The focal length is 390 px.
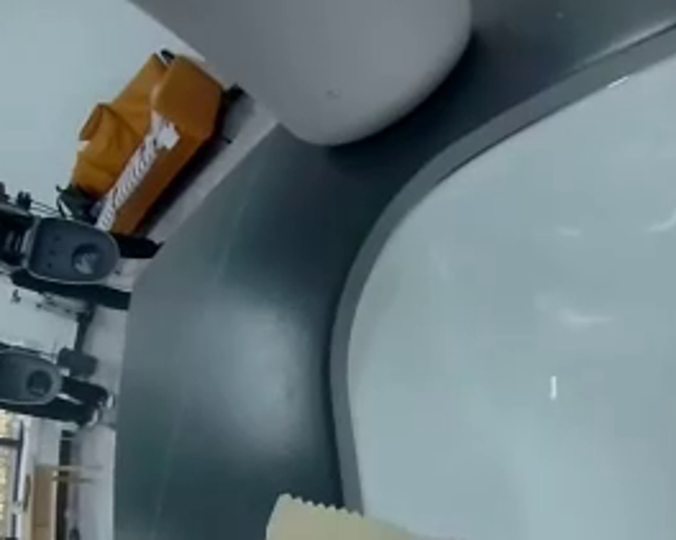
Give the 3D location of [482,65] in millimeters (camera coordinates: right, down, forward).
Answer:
(51, -78, 139)

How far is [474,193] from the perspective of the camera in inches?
4.97

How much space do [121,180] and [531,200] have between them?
3.145 m

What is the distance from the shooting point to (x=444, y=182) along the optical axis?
5.31 inches

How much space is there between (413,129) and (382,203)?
0.107 ft

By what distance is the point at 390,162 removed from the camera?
0.482ft

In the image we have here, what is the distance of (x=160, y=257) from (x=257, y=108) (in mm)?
2452

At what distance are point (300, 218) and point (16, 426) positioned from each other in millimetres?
4020

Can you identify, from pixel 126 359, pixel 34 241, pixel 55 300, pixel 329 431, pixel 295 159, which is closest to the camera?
pixel 329 431

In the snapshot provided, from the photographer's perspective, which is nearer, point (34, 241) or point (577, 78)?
point (577, 78)

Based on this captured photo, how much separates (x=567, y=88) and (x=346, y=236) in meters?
0.089

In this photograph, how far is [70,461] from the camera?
2619 mm

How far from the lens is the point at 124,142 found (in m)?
2.733

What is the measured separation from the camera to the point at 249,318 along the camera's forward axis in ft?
0.532

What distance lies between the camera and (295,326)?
141 millimetres

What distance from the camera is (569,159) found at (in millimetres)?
111

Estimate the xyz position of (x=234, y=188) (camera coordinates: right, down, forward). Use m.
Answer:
(-0.058, -0.048, 0.226)

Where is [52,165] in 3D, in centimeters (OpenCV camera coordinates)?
(-227.5, -98.0, 289.5)

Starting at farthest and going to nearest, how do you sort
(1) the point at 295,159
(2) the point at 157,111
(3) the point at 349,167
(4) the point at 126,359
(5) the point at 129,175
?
(5) the point at 129,175 > (2) the point at 157,111 > (4) the point at 126,359 > (1) the point at 295,159 > (3) the point at 349,167

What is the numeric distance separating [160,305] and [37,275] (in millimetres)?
1933

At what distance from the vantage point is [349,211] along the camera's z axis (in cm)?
15.0

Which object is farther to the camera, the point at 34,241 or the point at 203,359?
the point at 34,241

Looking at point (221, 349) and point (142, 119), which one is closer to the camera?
point (221, 349)
